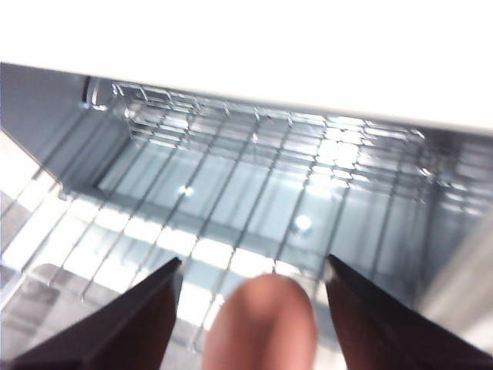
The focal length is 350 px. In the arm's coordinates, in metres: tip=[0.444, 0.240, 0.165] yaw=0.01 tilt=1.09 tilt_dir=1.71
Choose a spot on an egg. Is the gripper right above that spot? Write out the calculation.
Egg: pixel (262, 324)
Spot straight below the gripper: (262, 281)
Gap right in the image ~ 0.000 m
Gap up in the image ~ -0.017 m
Image right, in the arm's axes = (cos(yaw), sin(yaw)) = (cos(0.01), sin(0.01)) = (1.000, 0.010)
Image up, in the arm's axes = (-sin(yaw), cos(yaw)) = (-0.010, 1.000)
Move = gap right * image right + gap up * image up = 0.000 * (1.000, 0.010) + (-0.017) * (-0.010, 1.000) = (0.000, -0.017) m
Target = tip + move = (0.444, 0.240) + (0.000, -0.017) = (0.444, 0.223) m
Distance to move = sqrt(0.000**2 + (-0.017)**2) = 0.017 m
Lined up (within 0.02 m)? 0.017 < 0.02, so yes
